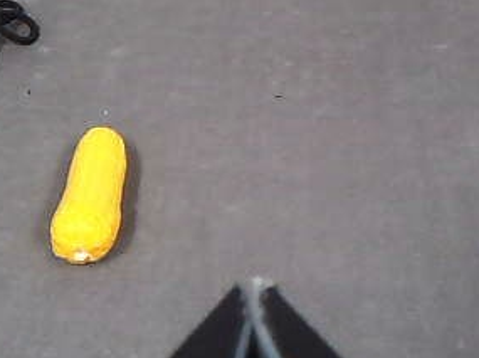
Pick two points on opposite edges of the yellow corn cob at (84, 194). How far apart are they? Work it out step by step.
Real size: about 4.4 cm
Endpoints: (62, 190), (123, 201)
Size in the image = sqrt((123 - 62)^2 + (201 - 190)^2) = 62 px
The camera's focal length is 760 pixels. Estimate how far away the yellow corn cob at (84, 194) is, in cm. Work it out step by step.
Depth = focal length * real size / size in the image = 760 * 4.4 / 62 = 53.9 cm
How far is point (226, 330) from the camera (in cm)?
10.9
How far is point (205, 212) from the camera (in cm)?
57.7
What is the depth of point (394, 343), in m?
0.499
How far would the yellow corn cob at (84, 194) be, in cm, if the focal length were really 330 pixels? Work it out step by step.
Depth = focal length * real size / size in the image = 330 * 4.4 / 62 = 23.4 cm
